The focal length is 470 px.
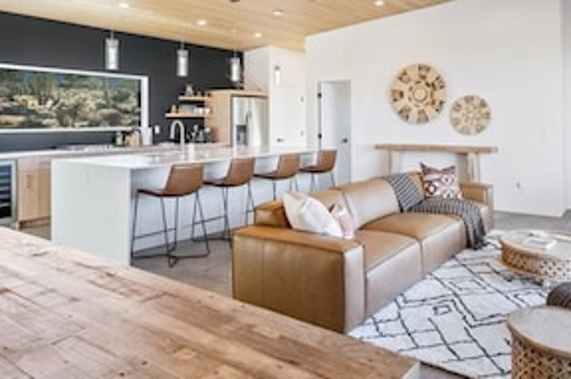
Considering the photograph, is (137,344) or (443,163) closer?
(137,344)

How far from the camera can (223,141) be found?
8807 mm

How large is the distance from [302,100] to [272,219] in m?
7.00

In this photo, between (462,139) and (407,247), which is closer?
(407,247)

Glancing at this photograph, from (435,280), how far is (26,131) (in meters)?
5.81

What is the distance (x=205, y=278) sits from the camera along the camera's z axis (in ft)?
13.5

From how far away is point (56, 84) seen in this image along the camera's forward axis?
22.8 feet

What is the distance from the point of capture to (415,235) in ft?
11.4

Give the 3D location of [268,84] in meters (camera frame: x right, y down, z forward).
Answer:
(-0.28, -2.16, 9.22)

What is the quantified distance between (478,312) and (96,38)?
6695mm

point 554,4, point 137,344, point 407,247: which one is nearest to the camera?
point 137,344

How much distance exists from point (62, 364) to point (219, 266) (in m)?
3.16

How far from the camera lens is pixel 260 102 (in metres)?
9.15

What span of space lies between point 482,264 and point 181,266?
2.60 metres

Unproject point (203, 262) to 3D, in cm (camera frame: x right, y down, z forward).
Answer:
(-71, 62, 455)

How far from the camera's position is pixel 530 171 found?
572 centimetres

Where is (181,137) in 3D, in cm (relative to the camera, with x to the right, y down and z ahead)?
(-178, -100, 854)

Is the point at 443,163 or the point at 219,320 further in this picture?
the point at 443,163

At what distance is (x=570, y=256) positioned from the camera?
3040 millimetres

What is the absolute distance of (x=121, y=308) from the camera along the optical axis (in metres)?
1.57

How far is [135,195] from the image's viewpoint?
4.70 meters

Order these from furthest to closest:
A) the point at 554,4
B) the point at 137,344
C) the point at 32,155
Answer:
the point at 32,155, the point at 554,4, the point at 137,344

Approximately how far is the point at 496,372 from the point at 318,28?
20.9 feet
